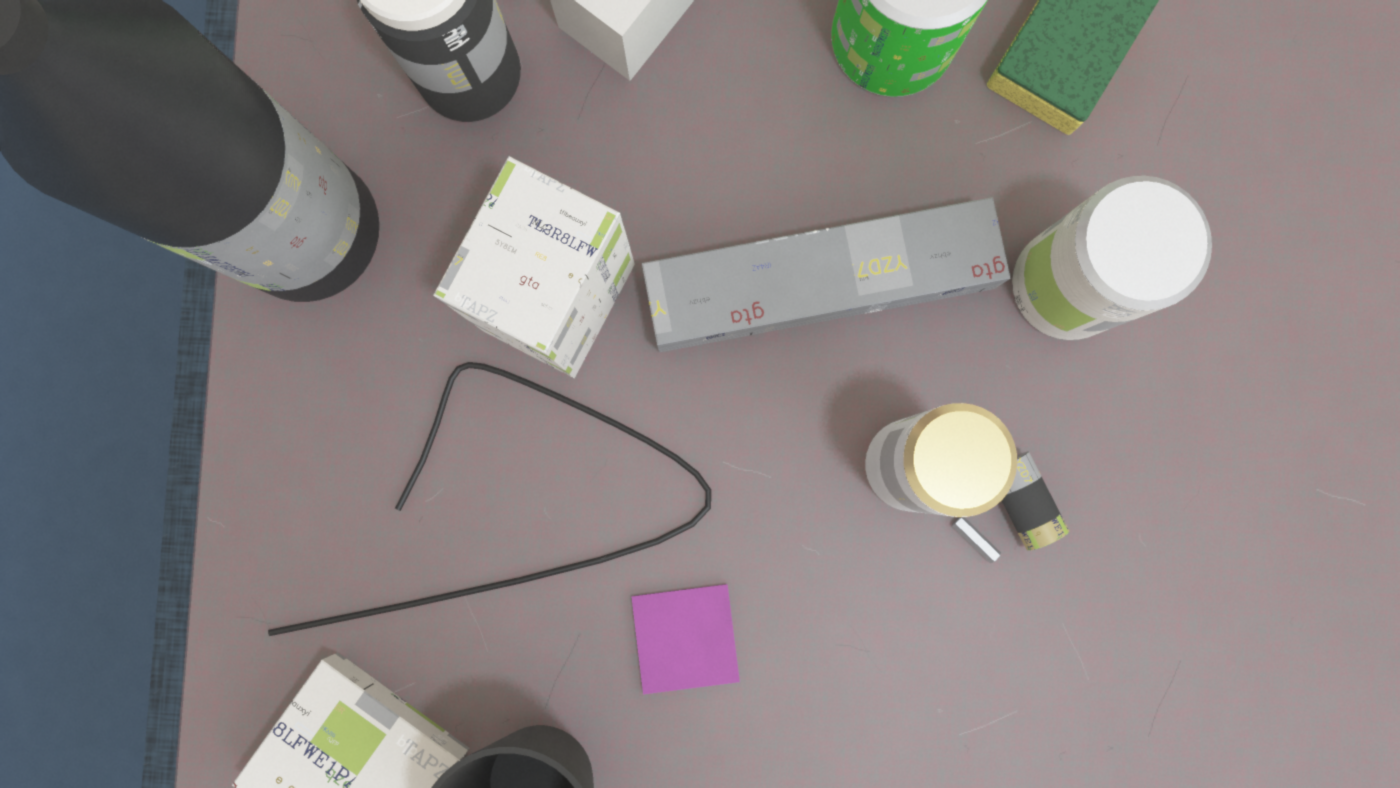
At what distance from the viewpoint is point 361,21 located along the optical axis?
0.691 m

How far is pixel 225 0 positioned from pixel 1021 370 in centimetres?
110.4

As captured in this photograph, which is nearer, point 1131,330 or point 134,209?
point 134,209

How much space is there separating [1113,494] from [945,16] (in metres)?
0.287

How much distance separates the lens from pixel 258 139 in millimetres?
495

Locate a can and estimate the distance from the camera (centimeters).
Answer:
[943, 461], 53.6 centimeters

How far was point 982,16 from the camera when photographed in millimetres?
691

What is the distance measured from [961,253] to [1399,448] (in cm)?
28.3

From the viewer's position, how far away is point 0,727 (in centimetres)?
101.7

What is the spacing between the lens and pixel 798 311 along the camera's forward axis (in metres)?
0.640

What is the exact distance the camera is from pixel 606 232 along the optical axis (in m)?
0.550

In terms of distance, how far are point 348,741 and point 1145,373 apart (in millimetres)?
494

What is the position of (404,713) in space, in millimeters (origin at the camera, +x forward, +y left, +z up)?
(639, 163, -176)

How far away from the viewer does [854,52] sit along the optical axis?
64.8 centimetres

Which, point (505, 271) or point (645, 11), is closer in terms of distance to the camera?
point (505, 271)

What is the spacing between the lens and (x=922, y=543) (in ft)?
2.184

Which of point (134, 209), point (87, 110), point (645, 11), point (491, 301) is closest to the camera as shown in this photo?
point (87, 110)

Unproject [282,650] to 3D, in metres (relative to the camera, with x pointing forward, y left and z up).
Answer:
(0.661, 0.238, -0.146)
